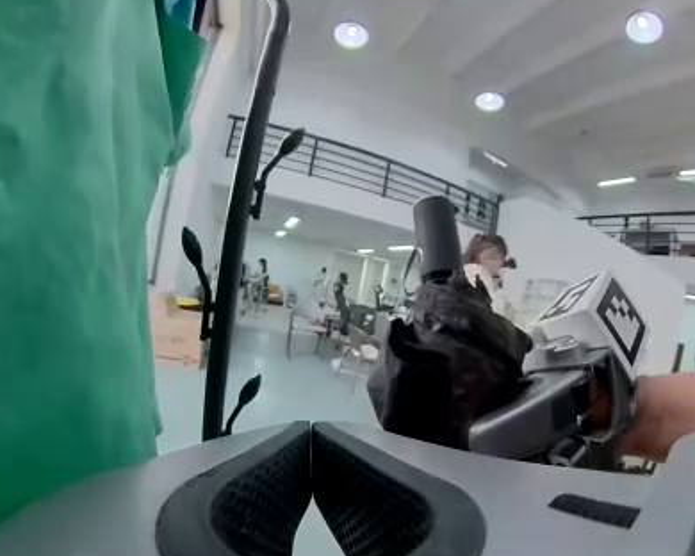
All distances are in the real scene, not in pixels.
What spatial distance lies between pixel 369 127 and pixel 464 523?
5692 mm

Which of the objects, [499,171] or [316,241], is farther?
[499,171]

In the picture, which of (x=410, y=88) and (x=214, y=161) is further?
(x=410, y=88)

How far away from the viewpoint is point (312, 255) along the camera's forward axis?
16.072 feet

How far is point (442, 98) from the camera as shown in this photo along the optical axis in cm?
491.6

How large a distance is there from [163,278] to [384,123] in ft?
15.659

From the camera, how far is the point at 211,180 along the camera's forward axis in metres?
3.807

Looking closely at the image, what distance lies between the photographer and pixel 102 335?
0.050m

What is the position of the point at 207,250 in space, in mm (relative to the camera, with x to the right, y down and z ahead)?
(-2174, -456, 3848)

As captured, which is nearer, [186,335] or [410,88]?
[186,335]

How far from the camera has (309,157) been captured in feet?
15.086

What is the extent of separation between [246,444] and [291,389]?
8.663 ft

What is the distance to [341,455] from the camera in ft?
0.260

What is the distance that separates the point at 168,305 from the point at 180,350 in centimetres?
46.7

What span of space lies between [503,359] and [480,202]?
259.03 inches

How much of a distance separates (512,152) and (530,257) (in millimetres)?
2362

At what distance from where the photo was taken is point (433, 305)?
170 millimetres

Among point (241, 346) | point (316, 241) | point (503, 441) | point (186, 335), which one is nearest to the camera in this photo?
point (503, 441)

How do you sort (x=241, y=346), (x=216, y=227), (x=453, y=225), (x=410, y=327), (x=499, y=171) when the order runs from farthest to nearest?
(x=499, y=171)
(x=216, y=227)
(x=241, y=346)
(x=453, y=225)
(x=410, y=327)

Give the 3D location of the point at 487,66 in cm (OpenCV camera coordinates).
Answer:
(271.7, -390.7, 415.5)

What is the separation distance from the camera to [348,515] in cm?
7.2

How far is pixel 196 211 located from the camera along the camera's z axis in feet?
11.177

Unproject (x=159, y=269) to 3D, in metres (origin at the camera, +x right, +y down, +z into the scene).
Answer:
(-2.426, -0.129, 2.982)
